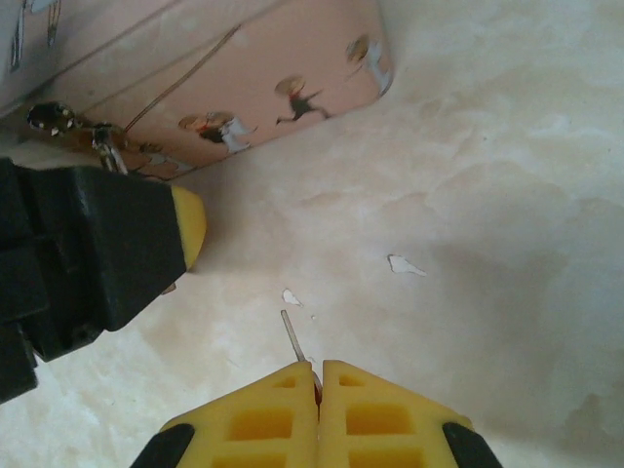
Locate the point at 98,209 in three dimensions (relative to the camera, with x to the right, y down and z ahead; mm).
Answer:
(-71, -10, 127)

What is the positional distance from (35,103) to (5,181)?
5.1cm

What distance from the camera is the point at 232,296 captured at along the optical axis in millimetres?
188

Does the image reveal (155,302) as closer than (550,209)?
No

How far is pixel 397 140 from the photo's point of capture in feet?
0.543

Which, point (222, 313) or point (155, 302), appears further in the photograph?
point (155, 302)

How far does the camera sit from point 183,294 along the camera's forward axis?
0.202 m

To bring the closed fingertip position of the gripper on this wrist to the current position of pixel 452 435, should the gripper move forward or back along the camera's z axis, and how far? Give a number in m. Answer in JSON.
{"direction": "back", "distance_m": 0.033}

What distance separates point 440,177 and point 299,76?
0.068 meters

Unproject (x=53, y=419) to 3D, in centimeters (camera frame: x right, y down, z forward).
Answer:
(-15.6, 10.9, 22.8)

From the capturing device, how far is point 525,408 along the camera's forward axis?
126 millimetres

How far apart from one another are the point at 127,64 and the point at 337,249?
0.104m

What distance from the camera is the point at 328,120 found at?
0.184 metres

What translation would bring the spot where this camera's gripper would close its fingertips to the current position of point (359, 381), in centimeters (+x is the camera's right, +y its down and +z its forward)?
(0.9, -0.5, -1.4)

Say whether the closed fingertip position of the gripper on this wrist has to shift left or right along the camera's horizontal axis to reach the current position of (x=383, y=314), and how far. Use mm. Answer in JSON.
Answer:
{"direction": "right", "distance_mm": 28}

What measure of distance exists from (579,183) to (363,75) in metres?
0.089

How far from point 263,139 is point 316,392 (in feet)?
0.471

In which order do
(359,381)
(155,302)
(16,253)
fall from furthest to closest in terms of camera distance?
(155,302)
(16,253)
(359,381)

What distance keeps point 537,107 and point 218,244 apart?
153 mm

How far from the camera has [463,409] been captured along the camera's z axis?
0.134 m

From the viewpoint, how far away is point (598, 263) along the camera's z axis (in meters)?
0.125

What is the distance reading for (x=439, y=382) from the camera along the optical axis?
139 mm

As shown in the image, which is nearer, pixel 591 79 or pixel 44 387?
pixel 591 79

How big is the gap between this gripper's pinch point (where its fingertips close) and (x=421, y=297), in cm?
7.0

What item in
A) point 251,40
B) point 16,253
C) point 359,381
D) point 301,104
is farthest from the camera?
point 301,104

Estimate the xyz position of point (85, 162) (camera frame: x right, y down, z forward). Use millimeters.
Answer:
(-106, -35, 177)

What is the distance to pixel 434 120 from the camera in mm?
160
